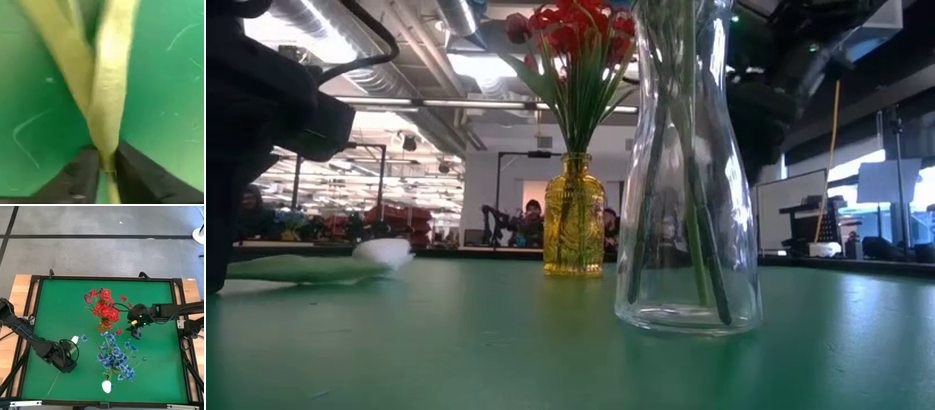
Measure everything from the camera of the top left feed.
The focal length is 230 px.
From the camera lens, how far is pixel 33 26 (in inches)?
3.39

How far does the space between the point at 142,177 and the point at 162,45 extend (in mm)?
56

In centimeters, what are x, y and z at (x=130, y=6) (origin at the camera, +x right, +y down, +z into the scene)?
(1.1, -3.7, 9.2)

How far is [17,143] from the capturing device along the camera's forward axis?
0.307ft

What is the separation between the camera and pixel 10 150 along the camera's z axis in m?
0.094

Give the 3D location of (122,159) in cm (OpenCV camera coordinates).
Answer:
(0.7, 2.1, 8.5)

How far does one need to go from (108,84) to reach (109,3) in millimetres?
31

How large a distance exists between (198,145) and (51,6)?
0.292 ft

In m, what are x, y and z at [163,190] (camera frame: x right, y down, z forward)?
(0.016, 0.024, 0.062)

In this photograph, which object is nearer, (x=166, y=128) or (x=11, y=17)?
(x=11, y=17)

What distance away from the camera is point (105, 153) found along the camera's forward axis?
0.290ft

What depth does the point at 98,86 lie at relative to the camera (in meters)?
0.093

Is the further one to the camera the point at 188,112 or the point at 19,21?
the point at 188,112

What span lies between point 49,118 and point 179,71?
59 millimetres

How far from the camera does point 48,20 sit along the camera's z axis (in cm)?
8.5

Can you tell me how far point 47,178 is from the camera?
9.9cm

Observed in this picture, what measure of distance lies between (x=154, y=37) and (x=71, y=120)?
48mm

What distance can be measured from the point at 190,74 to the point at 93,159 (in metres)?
0.057

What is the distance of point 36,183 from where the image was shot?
0.098 metres

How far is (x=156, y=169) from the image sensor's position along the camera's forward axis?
74 mm
